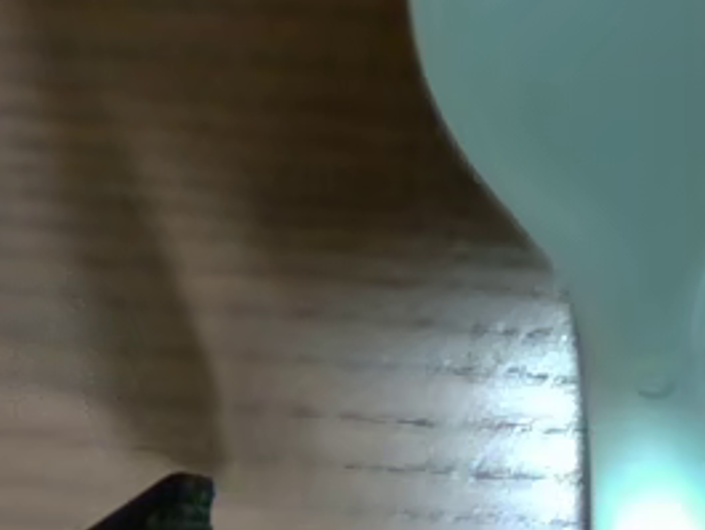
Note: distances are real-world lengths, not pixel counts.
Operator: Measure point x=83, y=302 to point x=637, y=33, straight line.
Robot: 63 millimeters
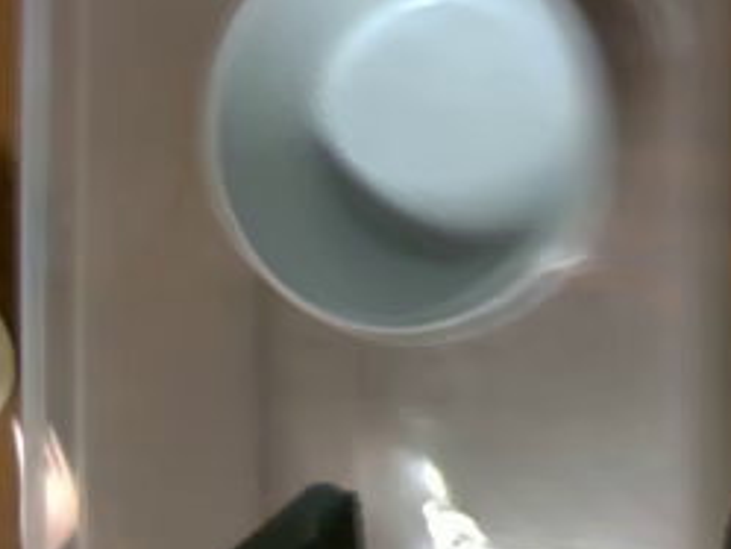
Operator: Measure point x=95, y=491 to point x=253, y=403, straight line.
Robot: 69 millimeters
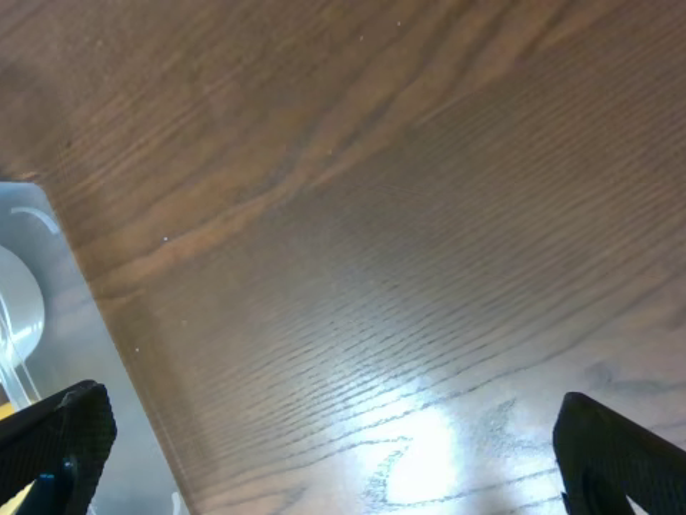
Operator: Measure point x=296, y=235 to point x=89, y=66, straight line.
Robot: 178 millimeters
